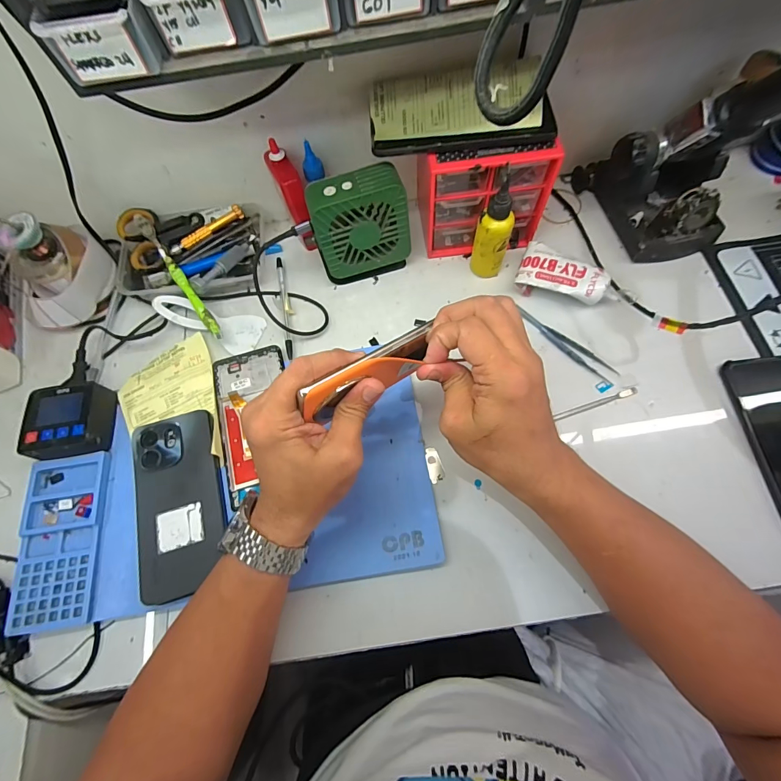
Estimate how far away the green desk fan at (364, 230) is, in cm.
41.7
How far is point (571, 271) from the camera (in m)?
0.41
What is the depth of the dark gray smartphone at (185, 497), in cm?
36.2
